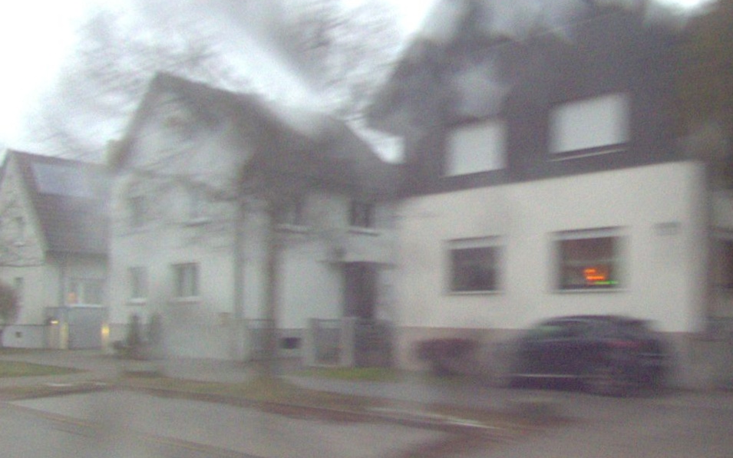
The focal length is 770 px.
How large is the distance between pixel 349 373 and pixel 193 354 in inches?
312

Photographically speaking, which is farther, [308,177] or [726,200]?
[726,200]

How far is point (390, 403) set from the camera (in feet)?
44.8

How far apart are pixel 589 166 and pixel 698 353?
4513 millimetres

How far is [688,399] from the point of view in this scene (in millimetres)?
13735

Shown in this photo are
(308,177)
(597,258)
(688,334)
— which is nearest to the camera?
(308,177)

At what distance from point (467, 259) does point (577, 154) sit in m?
4.06

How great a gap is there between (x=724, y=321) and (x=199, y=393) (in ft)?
34.1

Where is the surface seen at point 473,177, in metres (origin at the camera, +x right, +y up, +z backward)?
(2.64, 1.23, -18.73)

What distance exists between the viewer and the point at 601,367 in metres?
13.2

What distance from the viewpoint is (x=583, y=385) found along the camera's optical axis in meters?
13.4

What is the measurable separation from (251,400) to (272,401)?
21.7 inches

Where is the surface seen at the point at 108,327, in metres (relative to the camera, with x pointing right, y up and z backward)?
(-12.37, -4.73, -38.57)

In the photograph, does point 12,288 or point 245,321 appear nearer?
point 245,321

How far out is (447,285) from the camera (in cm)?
1900

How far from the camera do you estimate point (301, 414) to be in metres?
12.2

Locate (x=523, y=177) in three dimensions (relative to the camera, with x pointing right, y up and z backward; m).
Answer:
(3.61, 1.15, -17.43)

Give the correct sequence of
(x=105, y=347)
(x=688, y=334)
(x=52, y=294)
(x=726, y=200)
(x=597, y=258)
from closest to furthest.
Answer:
(x=688, y=334) < (x=726, y=200) < (x=597, y=258) < (x=105, y=347) < (x=52, y=294)

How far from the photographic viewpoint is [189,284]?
28.0 metres

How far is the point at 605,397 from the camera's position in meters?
13.0

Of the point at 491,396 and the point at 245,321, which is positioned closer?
the point at 491,396

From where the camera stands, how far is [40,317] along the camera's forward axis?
36567 mm

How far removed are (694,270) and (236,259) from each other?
1571 centimetres
